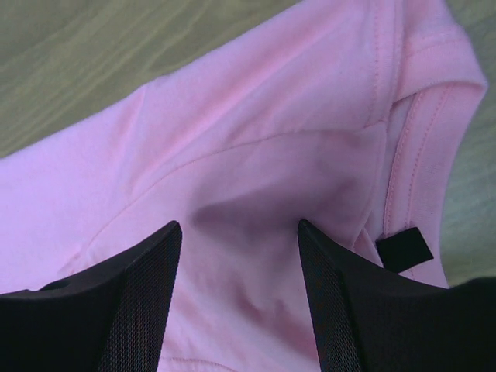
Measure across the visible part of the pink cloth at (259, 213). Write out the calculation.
Physical size: about 13.4 cm
Endpoints: (183, 68), (307, 304)
Size in the image = sqrt((307 - 183)^2 + (304 - 68)^2) = 267 px
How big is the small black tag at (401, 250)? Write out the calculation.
Physical size: about 2.0 cm
Endpoints: (381, 259), (424, 242)
Size in the image = sqrt((424 - 381)^2 + (259 - 242)^2) = 46 px
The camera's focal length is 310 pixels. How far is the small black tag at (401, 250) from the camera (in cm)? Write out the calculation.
Depth = focal length * physical size / size in the image = 310 * 2.0 / 46 = 13.5 cm
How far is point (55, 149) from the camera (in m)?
0.193
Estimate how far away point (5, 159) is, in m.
0.212
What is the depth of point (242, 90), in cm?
14.2
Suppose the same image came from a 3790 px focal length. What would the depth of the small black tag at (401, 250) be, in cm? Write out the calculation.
Depth = focal length * physical size / size in the image = 3790 * 2.0 / 46 = 164.8 cm
